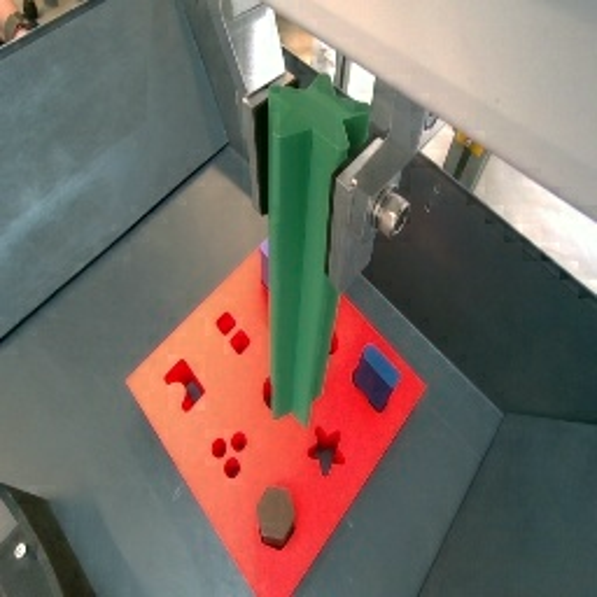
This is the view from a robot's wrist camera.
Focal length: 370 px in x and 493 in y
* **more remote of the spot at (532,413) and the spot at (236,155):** the spot at (236,155)
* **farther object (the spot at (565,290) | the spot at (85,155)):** the spot at (85,155)
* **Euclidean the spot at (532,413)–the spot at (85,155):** 60.4 cm
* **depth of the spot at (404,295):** 46.8 cm
